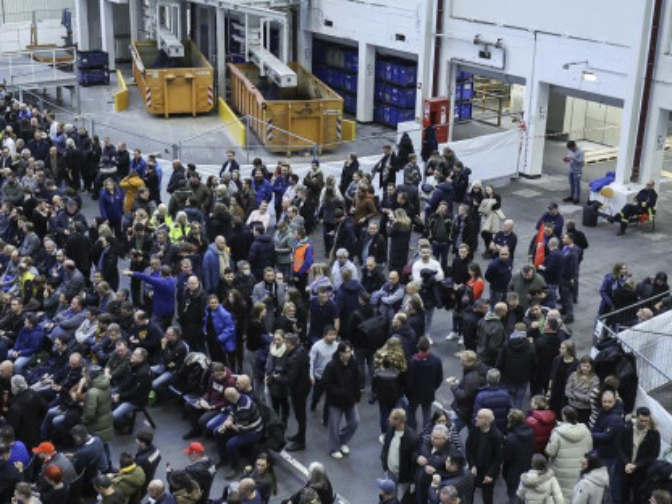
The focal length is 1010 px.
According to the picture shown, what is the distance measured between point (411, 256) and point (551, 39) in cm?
709

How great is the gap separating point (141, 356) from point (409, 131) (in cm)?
1274

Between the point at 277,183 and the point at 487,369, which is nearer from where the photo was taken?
the point at 487,369

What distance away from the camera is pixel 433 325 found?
14.8m

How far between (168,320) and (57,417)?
297 cm

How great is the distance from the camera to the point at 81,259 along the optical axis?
15095 millimetres

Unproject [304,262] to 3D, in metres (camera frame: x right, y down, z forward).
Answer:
(-0.46, 0.15, 14.86)

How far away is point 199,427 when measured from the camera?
1156cm

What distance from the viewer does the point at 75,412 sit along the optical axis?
10.5m

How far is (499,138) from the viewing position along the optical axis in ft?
72.2

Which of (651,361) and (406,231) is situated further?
(406,231)

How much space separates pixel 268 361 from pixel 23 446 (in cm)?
297

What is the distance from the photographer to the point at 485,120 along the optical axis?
28595 mm

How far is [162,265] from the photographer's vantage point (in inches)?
526

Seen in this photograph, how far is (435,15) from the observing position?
24066mm

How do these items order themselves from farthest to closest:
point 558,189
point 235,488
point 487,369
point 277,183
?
1. point 558,189
2. point 277,183
3. point 487,369
4. point 235,488

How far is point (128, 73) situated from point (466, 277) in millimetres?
19636

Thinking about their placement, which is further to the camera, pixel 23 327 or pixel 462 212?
pixel 462 212

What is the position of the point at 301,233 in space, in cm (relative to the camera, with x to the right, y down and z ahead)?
(-54, -29, 1578)

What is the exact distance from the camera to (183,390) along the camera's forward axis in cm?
1191

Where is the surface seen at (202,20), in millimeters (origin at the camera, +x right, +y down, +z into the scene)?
(-4252, -7399, 32427)

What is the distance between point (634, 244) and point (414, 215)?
4529mm

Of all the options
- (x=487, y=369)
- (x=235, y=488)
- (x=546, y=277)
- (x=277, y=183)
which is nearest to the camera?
(x=235, y=488)
